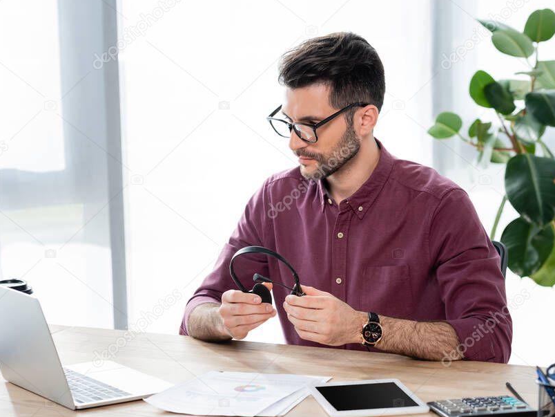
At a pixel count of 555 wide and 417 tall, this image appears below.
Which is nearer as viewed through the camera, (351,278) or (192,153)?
(351,278)

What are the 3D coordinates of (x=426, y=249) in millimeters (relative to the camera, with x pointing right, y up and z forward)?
(396, -108, 1943)

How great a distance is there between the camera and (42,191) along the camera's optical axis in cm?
344

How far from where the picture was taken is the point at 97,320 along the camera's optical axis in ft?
12.0

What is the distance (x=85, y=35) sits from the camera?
3502 mm

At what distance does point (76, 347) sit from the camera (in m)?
1.84

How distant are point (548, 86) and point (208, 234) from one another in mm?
1677

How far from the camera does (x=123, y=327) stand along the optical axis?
3745mm

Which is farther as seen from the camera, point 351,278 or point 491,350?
point 351,278

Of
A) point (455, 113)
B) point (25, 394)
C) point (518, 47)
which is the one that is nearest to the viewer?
point (25, 394)

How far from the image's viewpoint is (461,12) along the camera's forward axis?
10.3 feet

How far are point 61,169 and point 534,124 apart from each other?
214 centimetres

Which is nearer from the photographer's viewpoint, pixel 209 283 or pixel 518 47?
pixel 209 283

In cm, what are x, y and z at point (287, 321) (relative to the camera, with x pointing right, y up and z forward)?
(3, -33, 213)

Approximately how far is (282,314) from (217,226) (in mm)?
1472

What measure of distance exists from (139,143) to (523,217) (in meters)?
1.96

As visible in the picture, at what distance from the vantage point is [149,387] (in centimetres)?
148

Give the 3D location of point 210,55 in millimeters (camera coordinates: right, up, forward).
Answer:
(-319, 723, 3478)

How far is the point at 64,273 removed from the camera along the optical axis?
354cm

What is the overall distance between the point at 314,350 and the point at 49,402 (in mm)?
629

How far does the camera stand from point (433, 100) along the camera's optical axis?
3.24 metres

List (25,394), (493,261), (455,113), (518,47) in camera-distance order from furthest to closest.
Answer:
(455,113), (518,47), (493,261), (25,394)

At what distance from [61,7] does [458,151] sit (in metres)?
1.94
